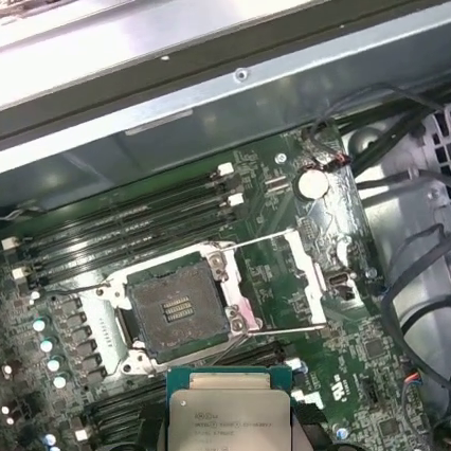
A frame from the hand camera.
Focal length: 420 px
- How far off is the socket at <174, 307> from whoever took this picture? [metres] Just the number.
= 0.289
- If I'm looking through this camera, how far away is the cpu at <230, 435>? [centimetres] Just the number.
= 14.2
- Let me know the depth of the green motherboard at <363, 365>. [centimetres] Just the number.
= 29.7
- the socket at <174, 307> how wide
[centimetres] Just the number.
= 5.8
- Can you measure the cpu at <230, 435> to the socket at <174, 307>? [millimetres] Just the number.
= 152
